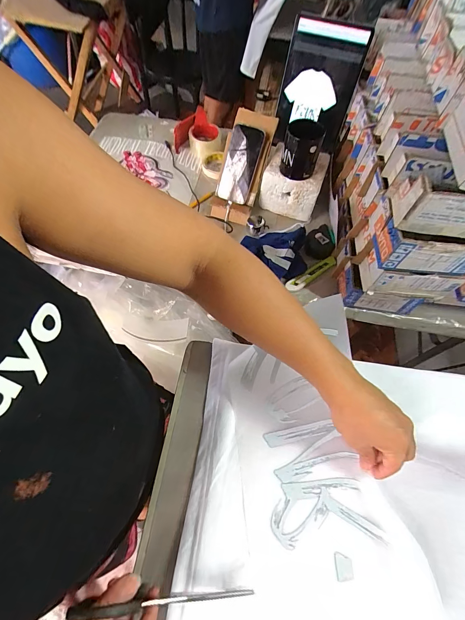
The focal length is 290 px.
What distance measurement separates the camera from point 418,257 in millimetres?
476

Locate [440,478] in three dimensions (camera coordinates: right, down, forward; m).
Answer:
(0.274, 0.222, 0.384)

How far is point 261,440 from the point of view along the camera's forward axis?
15.60 inches

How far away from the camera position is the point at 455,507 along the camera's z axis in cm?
37.0

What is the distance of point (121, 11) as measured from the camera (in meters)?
1.830

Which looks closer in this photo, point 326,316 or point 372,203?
point 326,316

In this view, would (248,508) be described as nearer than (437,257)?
Yes

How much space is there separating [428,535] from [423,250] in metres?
0.387

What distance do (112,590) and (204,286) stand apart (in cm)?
29.9

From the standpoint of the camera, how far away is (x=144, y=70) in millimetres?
2203

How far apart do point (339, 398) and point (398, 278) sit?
314 mm

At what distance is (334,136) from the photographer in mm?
790

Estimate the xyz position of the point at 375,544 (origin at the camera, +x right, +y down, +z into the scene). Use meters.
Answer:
(0.169, 0.278, 0.346)

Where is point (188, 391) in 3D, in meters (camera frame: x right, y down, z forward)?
(-0.067, 0.124, 0.442)

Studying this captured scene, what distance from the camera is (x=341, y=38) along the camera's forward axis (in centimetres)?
62.0

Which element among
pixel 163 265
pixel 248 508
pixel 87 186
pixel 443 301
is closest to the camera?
pixel 87 186

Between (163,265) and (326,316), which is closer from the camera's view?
(163,265)

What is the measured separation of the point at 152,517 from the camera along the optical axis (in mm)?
360

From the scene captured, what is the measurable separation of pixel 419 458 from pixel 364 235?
0.411 metres

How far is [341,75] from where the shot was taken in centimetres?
63.2

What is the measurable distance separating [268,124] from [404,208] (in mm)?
426

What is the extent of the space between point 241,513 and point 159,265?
0.315m

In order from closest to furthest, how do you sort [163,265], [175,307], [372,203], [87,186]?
[87,186], [163,265], [372,203], [175,307]
